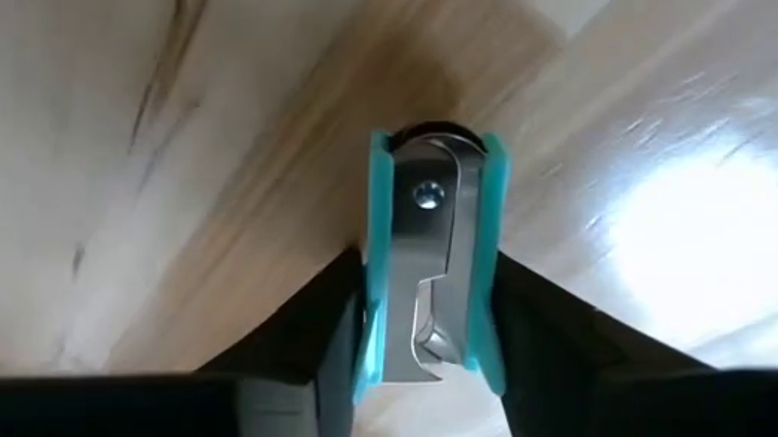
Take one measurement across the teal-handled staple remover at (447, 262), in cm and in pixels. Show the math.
True size ≈ 2.3 cm
Opposite edges: (367, 261), (495, 264)
Size in pixels = √((495 - 367)² + (264 - 261)²) = 128 px
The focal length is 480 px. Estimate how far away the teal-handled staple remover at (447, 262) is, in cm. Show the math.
Depth = focal length × true size / size in pixels = 480 × 2.3 / 128 = 8.6 cm
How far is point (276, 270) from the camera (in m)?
0.12
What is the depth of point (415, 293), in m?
0.09
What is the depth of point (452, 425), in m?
0.17
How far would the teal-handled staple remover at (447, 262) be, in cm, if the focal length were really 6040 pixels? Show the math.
Depth = focal length × true size / size in pixels = 6040 × 2.3 / 128 = 108.5 cm
